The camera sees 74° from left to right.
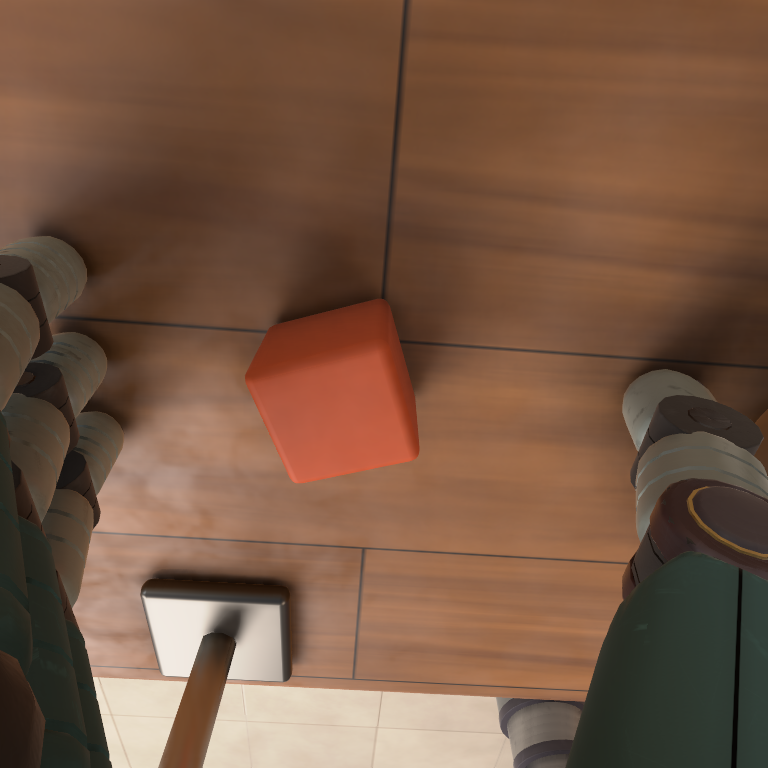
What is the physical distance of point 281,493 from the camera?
245mm

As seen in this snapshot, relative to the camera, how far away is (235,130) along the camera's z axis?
0.545 ft

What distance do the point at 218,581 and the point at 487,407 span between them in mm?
178

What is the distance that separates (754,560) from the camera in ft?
0.365

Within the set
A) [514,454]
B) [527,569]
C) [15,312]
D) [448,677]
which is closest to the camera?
[15,312]

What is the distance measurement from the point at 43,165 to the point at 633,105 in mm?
197

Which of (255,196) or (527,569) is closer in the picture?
(255,196)

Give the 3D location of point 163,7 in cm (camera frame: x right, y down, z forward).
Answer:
(-6.6, -11.2, 15.0)

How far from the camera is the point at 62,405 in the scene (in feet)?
0.543

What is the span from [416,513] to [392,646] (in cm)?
11.0

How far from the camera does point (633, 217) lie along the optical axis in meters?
0.179

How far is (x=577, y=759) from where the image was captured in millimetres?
86

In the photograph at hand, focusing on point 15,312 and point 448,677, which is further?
point 448,677

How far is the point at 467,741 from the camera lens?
1969 millimetres

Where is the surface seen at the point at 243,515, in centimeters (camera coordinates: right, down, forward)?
(-7.0, 6.6, 25.3)

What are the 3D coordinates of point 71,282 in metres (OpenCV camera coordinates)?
(-0.106, -0.034, 0.171)

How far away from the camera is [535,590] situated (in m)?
0.279

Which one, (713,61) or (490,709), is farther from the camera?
(490,709)

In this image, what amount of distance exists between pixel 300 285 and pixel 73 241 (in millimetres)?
84

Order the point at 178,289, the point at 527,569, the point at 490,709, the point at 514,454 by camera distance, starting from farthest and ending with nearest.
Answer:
the point at 490,709, the point at 527,569, the point at 514,454, the point at 178,289

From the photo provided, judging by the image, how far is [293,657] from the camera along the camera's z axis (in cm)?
31.2

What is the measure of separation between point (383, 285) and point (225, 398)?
8.5cm

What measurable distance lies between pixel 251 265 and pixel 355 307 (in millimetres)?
42
